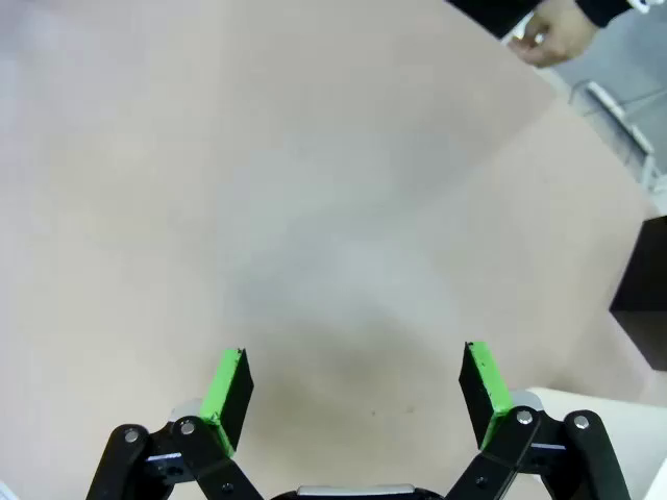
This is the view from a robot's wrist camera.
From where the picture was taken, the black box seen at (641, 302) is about 9.6 inches away.
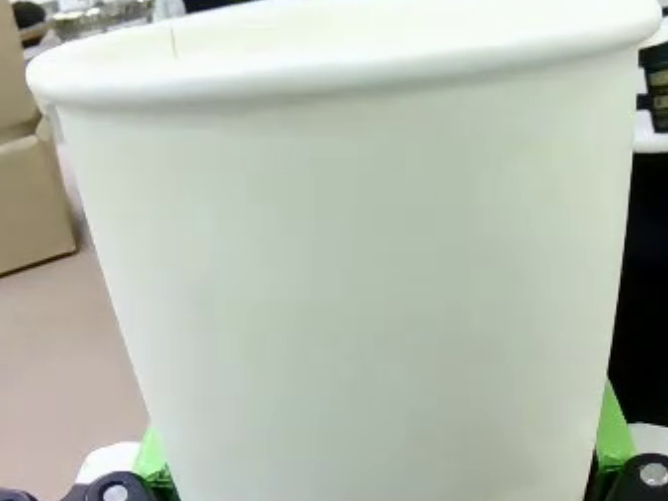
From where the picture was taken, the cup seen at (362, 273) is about 2.8 inches away.
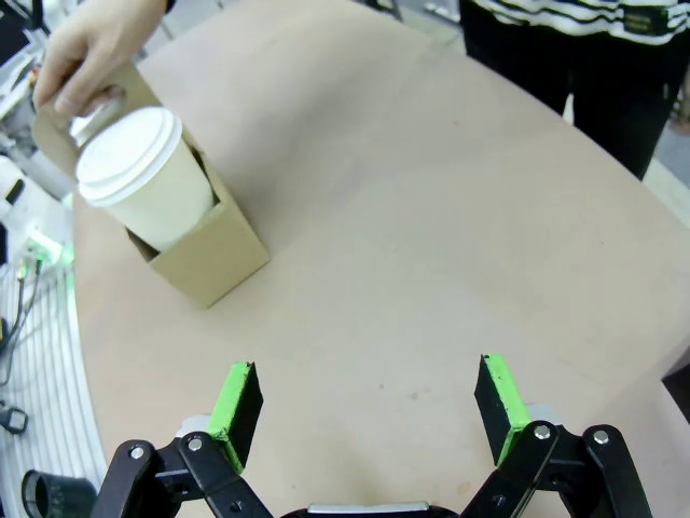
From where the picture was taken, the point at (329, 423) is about 11.2 inches away.
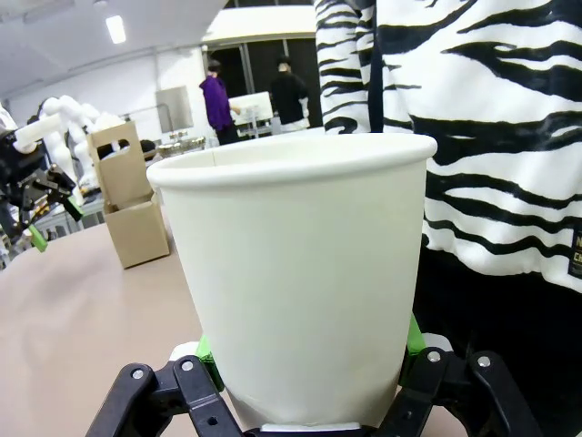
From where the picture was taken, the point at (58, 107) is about 64.8 inches away.
